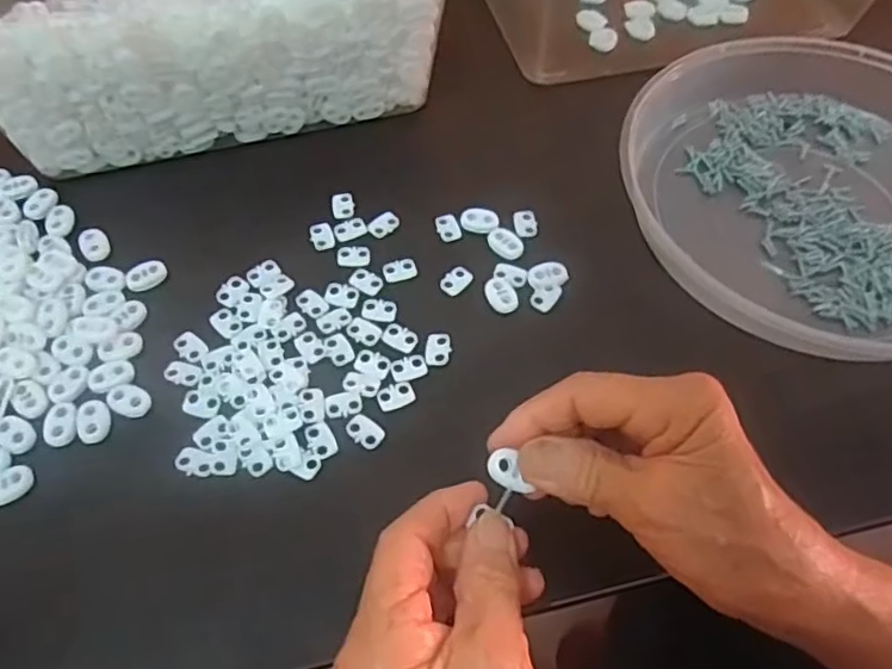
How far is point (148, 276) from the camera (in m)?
0.383
